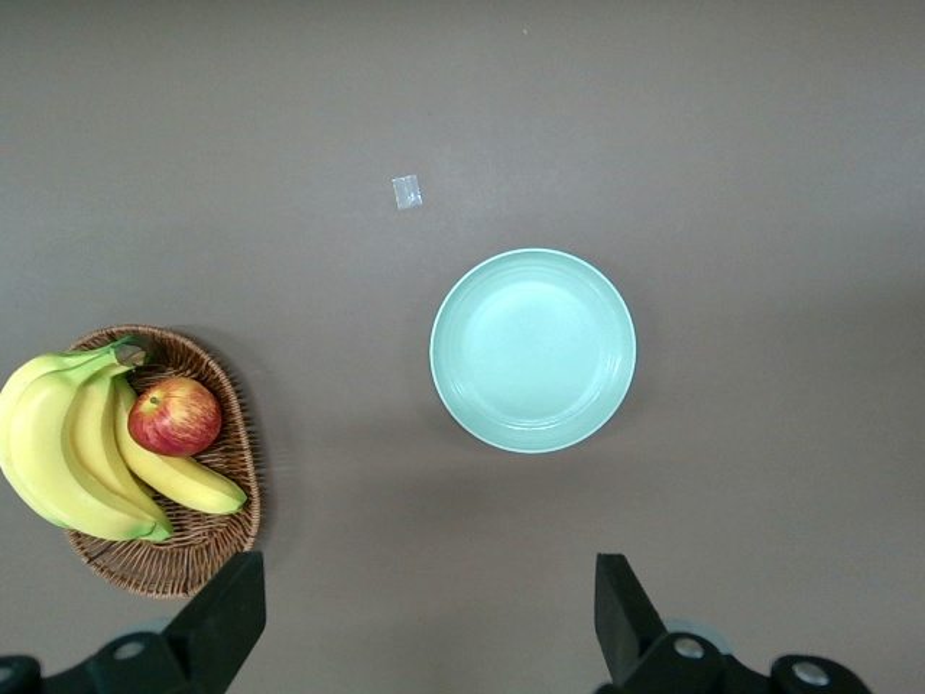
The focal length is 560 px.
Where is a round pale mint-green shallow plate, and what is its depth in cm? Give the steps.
Location: (535, 336)
Endpoints: (431, 350), (635, 350)
Apparent span = 635 - 431 = 204 px
Real span ~ 19.6 cm
Depth = focal length * real span / apparent span = 560 * 19.6 / 204 = 53.8 cm
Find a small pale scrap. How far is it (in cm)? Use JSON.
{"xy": [406, 187], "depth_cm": 54.6}
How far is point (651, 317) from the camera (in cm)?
55.6
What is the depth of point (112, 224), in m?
0.555
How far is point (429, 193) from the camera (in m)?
0.546
